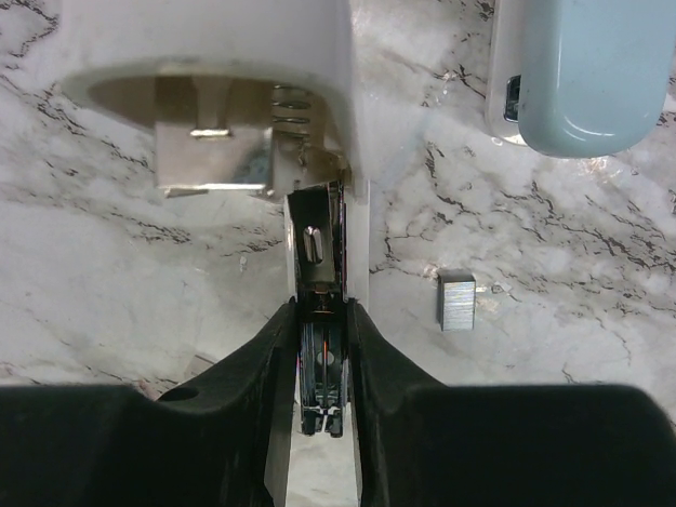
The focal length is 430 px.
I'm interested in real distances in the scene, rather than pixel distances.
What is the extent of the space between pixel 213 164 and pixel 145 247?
10.8 cm

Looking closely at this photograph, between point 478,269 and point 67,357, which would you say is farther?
point 67,357

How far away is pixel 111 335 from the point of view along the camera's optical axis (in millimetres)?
185

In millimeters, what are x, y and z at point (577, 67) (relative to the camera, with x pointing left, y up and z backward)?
(-53, 41, -93)

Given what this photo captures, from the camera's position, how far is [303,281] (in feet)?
0.429

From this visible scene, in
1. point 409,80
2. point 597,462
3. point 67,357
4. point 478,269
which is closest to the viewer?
point 597,462

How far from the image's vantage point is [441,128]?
5.71 inches

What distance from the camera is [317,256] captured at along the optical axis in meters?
0.122

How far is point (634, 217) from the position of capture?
153 millimetres

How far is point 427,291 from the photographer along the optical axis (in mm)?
169

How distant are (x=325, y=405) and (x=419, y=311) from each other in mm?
54

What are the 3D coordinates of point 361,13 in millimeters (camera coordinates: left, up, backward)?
(-7, 76, -133)

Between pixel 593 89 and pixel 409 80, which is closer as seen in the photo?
pixel 593 89

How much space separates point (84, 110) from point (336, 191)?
0.102 meters

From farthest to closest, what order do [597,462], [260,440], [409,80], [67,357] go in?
[67,357] → [409,80] → [260,440] → [597,462]

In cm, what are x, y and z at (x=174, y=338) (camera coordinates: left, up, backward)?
(7.1, -3.7, -18.4)

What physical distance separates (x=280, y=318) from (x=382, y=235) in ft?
0.179

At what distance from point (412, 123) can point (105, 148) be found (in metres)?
0.110

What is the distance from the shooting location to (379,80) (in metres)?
0.140

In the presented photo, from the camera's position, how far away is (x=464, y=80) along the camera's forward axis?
0.139 meters

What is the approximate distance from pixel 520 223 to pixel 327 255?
79 millimetres

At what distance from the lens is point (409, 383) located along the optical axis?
0.079 m

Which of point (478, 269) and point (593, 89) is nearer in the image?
point (593, 89)
